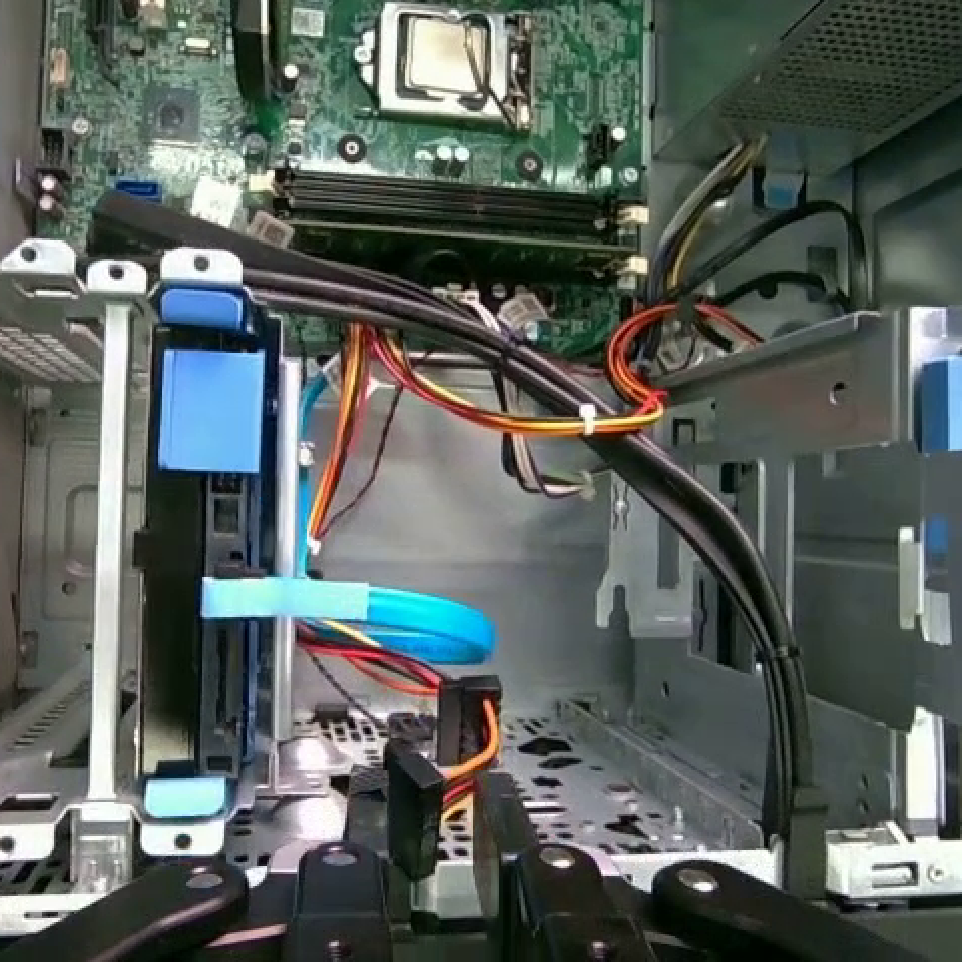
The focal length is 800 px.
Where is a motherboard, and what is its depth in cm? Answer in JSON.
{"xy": [423, 141], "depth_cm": 32.4}
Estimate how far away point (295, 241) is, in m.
0.297
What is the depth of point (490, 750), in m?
0.182
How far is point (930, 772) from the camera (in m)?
0.190
